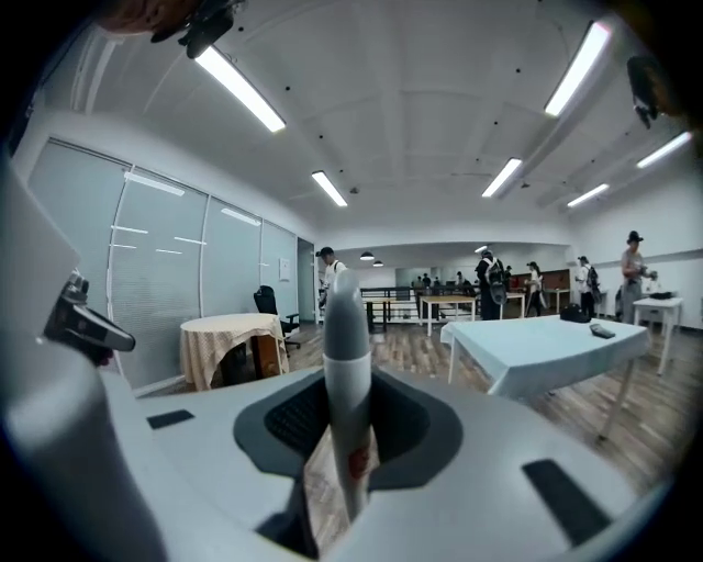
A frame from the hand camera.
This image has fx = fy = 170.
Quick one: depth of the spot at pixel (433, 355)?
~2.197 metres.
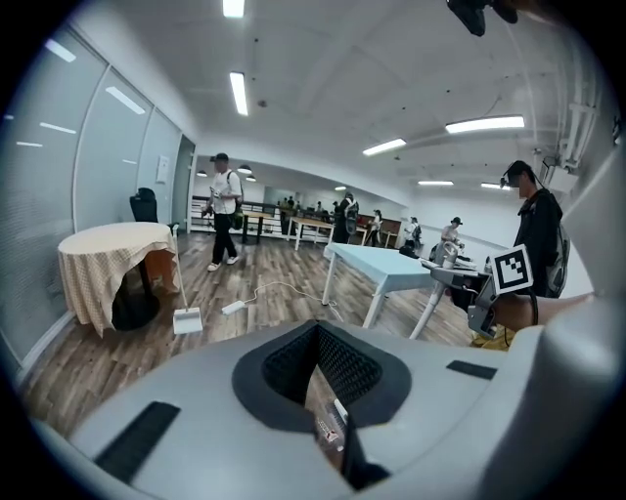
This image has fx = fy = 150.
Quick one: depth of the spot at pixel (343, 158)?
~4.320 metres.
